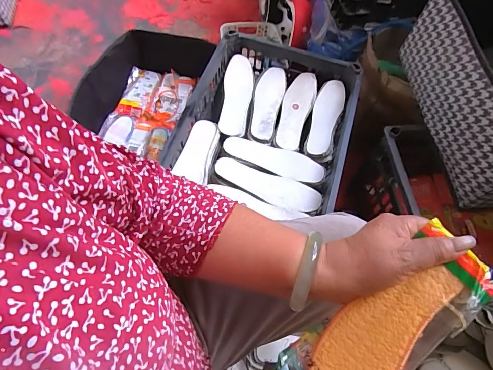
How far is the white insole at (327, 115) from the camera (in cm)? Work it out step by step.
Edges: (336, 80), (314, 158)
Real size ~ 19.0 cm
Size in the image = sqrt((336 - 314)**2 + (158 - 80)**2) = 81 px
Focal length ~ 340 px
Distance = focal length * real size / size in the image = 340 * 19.0 / 81 = 79.8 cm
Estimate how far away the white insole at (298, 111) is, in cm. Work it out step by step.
Edges: (308, 72), (282, 149)
Real size ~ 19.1 cm
Size in the image = sqrt((308 - 282)**2 + (149 - 72)**2) = 81 px
Distance = focal length * real size / size in the image = 340 * 19.1 / 81 = 80.2 cm
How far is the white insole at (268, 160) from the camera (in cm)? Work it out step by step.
Edges: (222, 145), (325, 175)
Real size ~ 23.3 cm
Size in the image = sqrt((325 - 222)**2 + (175 - 145)**2) = 107 px
Distance = focal length * real size / size in the image = 340 * 23.3 / 107 = 74.0 cm
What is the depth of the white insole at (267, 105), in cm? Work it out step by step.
Edges: (276, 67), (256, 140)
Real size ~ 18.2 cm
Size in the image = sqrt((276 - 256)**2 + (140 - 67)**2) = 76 px
Distance = focal length * real size / size in the image = 340 * 18.2 / 76 = 81.4 cm
